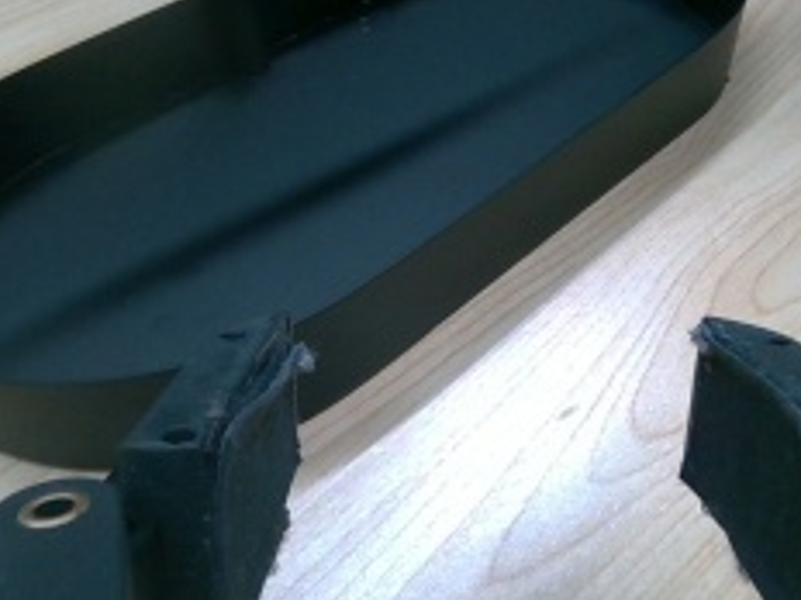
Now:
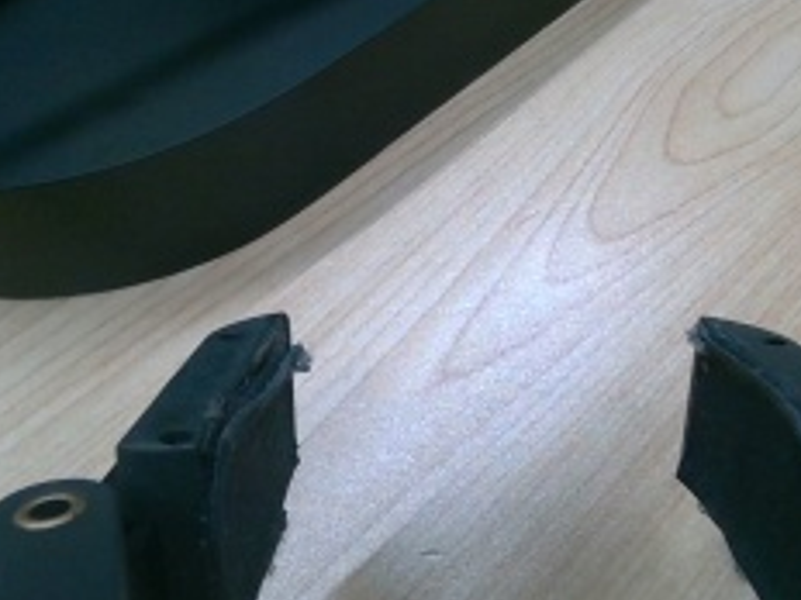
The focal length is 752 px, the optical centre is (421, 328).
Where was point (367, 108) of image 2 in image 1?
[420, 298]
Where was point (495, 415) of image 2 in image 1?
out of view
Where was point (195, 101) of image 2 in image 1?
[252, 270]
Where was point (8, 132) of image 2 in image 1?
[74, 293]
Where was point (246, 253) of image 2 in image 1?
[299, 434]
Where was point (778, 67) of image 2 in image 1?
out of view
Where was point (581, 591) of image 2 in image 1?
out of view
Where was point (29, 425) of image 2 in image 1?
out of view
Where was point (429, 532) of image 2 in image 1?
out of view
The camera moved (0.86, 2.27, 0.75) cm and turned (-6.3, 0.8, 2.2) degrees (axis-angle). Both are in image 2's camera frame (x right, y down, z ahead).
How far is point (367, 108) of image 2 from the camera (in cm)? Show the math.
Match in image 1: (420, 298)
Lens distortion: small
With the camera's turn undone = (420, 298) rotated by (6.3, -0.8, -2.2) degrees = (407, 215)
Parallax in y = 215 - 108 = 107 px
Pixels from centre = 215 - 328 = -113 px
Depth = (focal length * move down - pixels from centre * move ahead) / parallax = (752 * 2.27 - (-113) * 0.75) / 107 = (1707.04 - (-84.75)) / 107 = 1791.79 / 107 = 16.7 cm
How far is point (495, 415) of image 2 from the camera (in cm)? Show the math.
Match in image 1: out of view, so can't triangulate
Depth by eye ~ 13.4 cm
